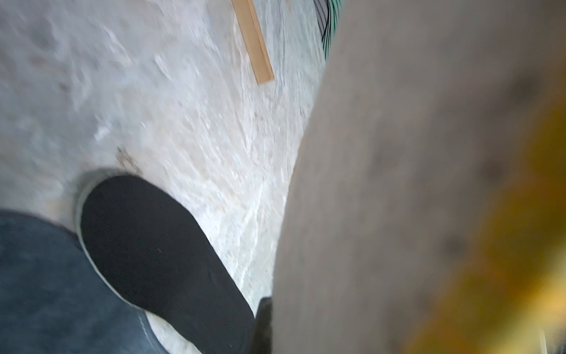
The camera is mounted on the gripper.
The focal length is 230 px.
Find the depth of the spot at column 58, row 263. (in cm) 13.9 centimetres
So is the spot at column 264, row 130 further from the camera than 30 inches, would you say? nope
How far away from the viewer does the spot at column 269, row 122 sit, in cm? 35.1 centimetres
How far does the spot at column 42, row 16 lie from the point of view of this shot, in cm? 14.3 centimetres
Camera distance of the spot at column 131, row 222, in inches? 6.9 inches
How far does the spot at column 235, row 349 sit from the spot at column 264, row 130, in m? 0.254 metres
